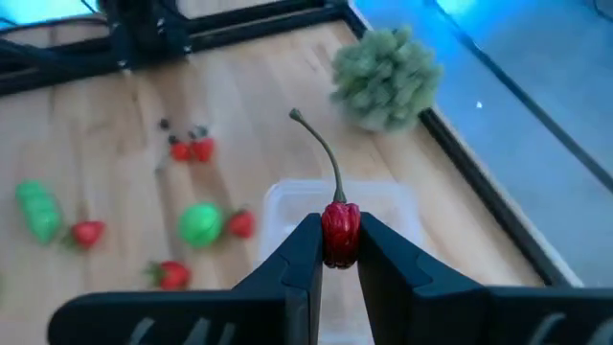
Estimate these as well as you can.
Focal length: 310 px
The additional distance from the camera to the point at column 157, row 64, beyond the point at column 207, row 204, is 161 mm.
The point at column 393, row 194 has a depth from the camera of 428 mm.
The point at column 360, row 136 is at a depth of 475 mm.
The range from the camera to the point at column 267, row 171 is 435 mm.
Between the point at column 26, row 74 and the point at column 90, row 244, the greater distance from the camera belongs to the point at column 26, row 74.
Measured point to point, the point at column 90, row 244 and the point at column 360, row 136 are 382 mm apart.
